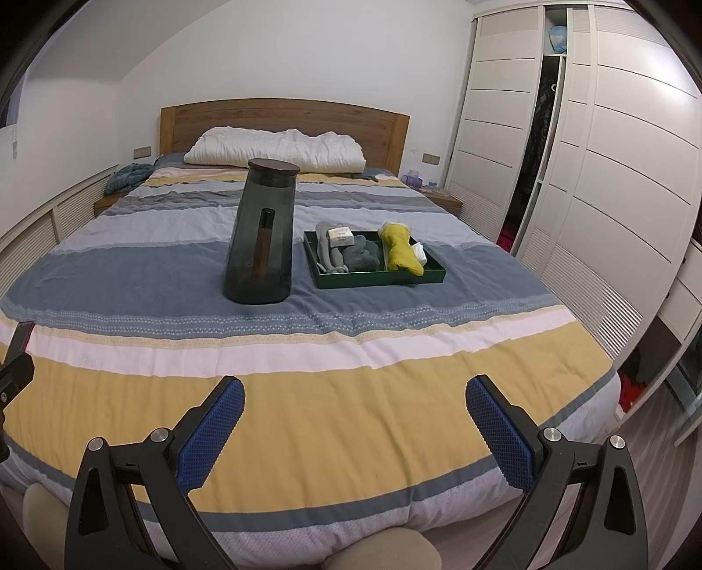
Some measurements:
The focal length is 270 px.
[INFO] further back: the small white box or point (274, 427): The small white box.
